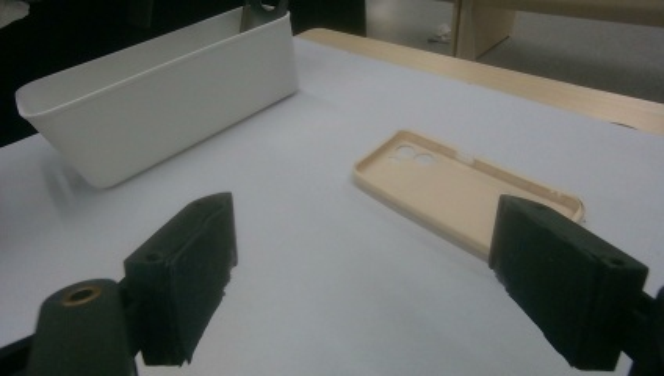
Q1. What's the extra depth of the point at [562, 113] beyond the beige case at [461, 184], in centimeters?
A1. 5 cm

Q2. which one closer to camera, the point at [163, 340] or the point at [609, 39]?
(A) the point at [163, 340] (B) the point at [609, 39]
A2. A

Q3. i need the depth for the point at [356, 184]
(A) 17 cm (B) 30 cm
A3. B

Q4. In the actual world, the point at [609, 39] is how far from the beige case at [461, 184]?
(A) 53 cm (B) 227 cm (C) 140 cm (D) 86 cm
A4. B

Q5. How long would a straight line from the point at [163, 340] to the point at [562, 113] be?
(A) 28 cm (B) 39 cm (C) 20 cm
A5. B

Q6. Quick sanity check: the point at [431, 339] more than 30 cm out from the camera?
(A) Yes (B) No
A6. B

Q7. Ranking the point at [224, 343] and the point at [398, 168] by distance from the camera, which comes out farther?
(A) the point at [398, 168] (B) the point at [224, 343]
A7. A

